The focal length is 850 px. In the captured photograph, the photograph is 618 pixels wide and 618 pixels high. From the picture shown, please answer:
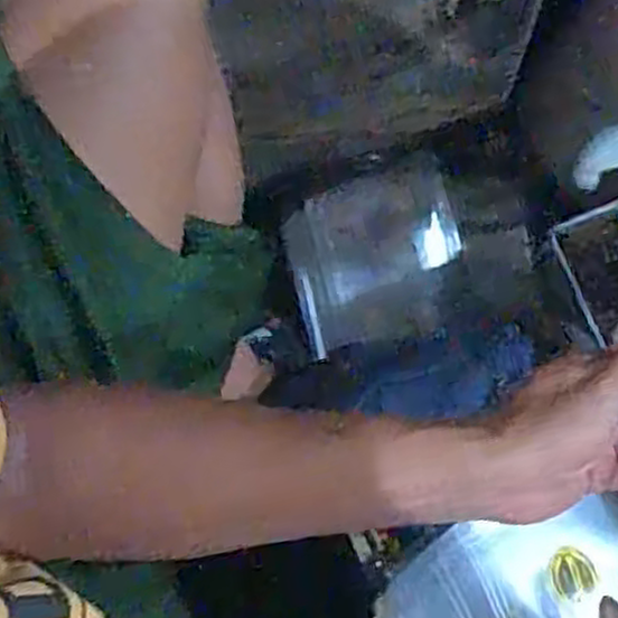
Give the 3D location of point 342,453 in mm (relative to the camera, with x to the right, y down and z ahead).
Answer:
(17, 70, 416)

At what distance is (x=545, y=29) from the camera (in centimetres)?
73.7

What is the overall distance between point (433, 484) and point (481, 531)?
24.8 cm

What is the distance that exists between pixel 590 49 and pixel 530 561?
439 mm

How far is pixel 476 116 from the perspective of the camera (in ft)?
2.622

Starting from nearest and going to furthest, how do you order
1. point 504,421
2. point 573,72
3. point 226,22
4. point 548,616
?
point 504,421
point 548,616
point 226,22
point 573,72

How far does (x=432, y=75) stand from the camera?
0.759 metres

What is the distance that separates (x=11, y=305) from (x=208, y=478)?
0.167m

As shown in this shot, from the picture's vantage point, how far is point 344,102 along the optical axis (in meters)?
0.783

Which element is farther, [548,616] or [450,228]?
[450,228]

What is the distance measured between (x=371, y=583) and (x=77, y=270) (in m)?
0.314

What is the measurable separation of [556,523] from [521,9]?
0.419 m

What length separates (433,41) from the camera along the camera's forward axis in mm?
721

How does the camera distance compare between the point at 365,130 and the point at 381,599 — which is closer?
the point at 381,599

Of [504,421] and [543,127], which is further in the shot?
[543,127]

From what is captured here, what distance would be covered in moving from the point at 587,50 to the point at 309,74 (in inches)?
9.86

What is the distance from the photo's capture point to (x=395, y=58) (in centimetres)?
74.1

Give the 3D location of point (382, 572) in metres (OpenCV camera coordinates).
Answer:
(0.055, 0.194, 0.636)

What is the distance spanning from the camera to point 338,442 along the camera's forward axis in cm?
41.7

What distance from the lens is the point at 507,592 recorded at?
23.91 inches

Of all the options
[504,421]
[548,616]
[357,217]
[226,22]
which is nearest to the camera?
[504,421]

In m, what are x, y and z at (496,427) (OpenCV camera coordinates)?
(0.090, 0.056, 0.403)

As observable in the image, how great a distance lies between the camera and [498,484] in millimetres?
401
